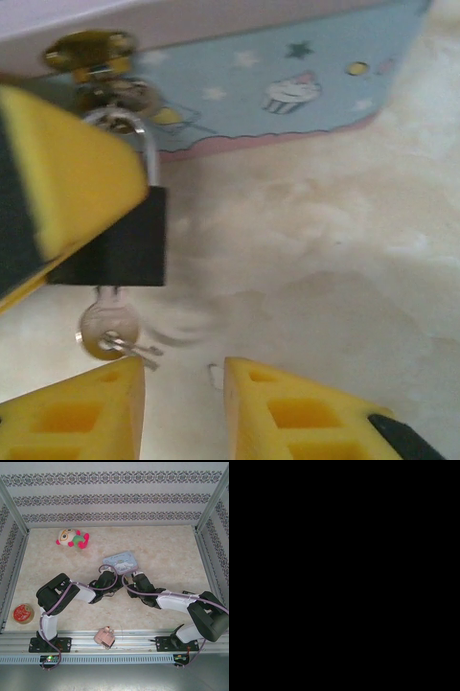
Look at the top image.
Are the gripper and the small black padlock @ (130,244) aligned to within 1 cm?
No.
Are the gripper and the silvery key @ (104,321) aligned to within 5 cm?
Yes.
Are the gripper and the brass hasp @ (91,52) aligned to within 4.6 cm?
No.
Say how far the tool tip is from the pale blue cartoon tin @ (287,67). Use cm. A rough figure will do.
8 cm.
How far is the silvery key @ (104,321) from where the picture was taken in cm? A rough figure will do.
10 cm.
